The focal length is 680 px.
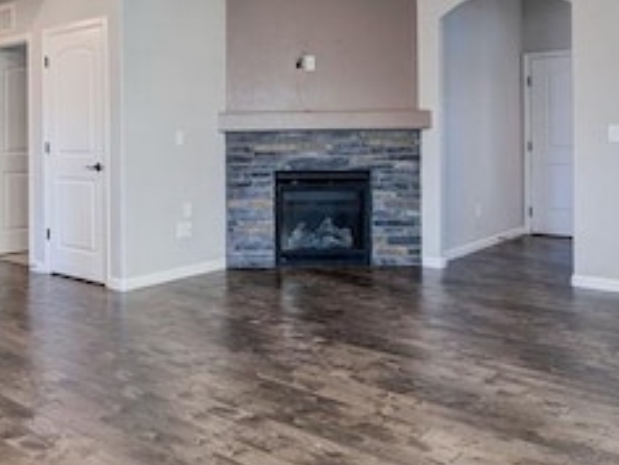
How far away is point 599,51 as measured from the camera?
19.0 ft

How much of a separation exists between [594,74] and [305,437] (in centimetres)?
413

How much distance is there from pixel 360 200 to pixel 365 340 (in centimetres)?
250

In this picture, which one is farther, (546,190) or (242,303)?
(546,190)

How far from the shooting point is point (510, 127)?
8.46 meters

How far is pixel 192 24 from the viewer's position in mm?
5730

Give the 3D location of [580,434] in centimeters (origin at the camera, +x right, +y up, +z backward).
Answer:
(100, -76, -322)

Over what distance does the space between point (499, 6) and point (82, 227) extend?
5281 millimetres

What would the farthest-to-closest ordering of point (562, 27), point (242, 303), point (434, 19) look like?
1. point (562, 27)
2. point (434, 19)
3. point (242, 303)

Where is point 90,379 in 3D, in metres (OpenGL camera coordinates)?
(-1.10, -0.73, -3.35)

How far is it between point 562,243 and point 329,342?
4.85m

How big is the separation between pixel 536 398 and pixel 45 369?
233 cm

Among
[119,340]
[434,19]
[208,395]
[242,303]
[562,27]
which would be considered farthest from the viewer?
[562,27]

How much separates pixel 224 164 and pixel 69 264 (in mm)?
1674

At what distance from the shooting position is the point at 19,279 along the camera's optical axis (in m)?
5.46

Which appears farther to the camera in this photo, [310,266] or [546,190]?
[546,190]

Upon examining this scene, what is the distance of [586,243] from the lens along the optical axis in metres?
6.05

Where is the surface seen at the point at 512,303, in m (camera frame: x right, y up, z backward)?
(1.31, -0.44, -5.40)

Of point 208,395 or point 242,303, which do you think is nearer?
point 208,395

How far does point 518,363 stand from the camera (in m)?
4.05

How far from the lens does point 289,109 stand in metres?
6.34

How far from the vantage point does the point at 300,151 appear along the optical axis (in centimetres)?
639

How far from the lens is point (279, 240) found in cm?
649
